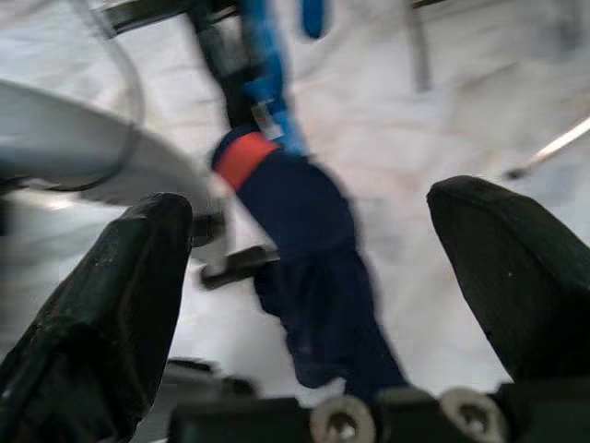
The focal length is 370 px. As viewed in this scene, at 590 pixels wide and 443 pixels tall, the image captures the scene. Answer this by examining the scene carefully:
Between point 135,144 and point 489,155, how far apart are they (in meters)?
0.884

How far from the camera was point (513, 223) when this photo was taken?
0.068 meters

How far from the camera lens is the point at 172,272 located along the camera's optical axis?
3.25 inches

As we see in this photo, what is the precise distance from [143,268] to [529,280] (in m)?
0.068

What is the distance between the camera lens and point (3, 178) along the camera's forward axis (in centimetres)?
38.1

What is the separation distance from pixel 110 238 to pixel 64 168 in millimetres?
402

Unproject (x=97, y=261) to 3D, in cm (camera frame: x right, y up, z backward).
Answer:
(-3.4, -0.8, -6.4)

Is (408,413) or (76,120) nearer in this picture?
(408,413)

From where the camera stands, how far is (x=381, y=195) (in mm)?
972

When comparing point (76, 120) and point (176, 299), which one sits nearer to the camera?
point (176, 299)

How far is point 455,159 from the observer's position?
98.4cm

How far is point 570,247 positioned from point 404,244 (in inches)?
35.15

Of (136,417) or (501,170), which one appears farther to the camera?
(501,170)

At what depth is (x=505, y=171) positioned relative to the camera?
37.67 inches

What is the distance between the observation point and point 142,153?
1.497ft

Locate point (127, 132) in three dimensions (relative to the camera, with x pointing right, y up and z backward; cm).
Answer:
(-19.9, 9.9, -44.3)

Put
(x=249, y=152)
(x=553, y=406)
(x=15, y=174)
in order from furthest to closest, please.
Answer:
(x=15, y=174), (x=249, y=152), (x=553, y=406)

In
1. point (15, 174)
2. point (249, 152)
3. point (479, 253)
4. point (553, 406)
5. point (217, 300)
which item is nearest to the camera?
point (553, 406)

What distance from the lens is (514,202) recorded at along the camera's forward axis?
74 mm

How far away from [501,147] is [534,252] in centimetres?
106.8

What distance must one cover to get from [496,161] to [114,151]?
91.7 centimetres

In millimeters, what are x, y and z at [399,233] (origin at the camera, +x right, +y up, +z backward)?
(265, -45, -933)

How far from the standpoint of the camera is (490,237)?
73 mm
